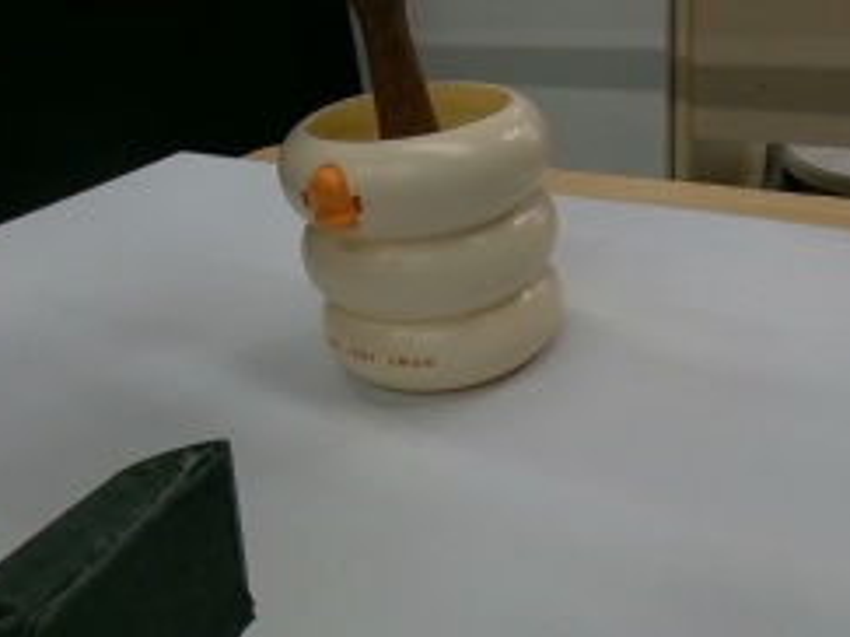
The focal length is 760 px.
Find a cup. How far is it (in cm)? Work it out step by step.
Pixel: (425, 239)
Opposite edges: (306, 260), (558, 218)
Size in pixels = √((558 − 306)² + (260 − 218)²) = 255 px
Real size ≈ 9.8 cm
Depth = focal length × real size / size in pixels = 760 × 9.8 / 255 = 29.2 cm
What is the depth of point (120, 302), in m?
0.411
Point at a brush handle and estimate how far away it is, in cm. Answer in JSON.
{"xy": [390, 61], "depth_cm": 27.9}
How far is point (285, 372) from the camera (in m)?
0.334
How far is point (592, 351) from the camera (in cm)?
32.4
